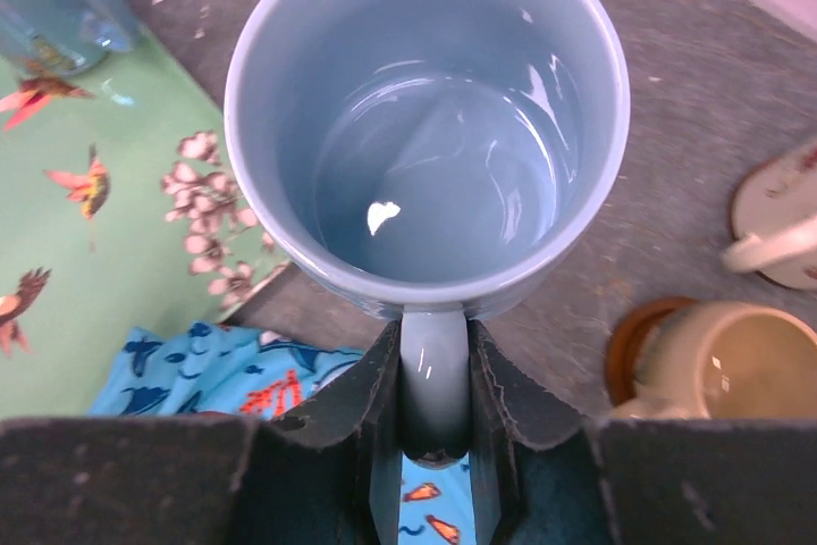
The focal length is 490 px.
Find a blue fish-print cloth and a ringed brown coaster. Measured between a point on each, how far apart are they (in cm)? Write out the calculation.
Blue fish-print cloth: pixel (225, 369), depth ≈ 32.6 cm
Ringed brown coaster: pixel (639, 323), depth ≈ 35.7 cm
Gap across the image ≈ 29.0 cm
Depth gap = 35.7 − 32.6 = 3.1 cm
Straight-line distance = √(gap across the image² + depth gap²) = √(29.0² + 3.1²) = 29.2 cm
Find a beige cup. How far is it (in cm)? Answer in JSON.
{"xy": [735, 362], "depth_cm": 33.4}
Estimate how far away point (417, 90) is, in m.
0.158
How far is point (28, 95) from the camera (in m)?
0.373
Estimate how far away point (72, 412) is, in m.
0.329
